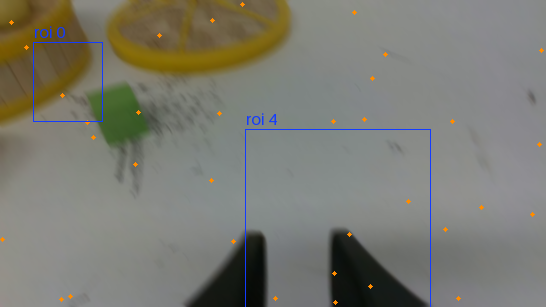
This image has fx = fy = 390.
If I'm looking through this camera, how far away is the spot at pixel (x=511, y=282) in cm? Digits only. 20
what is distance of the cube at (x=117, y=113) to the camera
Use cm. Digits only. 28
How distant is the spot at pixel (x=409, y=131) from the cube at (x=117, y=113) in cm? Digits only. 21
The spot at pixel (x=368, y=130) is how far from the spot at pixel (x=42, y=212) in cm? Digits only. 23
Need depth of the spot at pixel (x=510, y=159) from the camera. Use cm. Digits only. 26
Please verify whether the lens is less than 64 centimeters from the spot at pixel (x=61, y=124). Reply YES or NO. YES
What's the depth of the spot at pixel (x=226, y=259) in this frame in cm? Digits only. 22
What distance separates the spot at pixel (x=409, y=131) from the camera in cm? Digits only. 29
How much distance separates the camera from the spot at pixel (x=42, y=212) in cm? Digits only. 25
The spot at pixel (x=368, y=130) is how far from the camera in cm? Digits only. 29
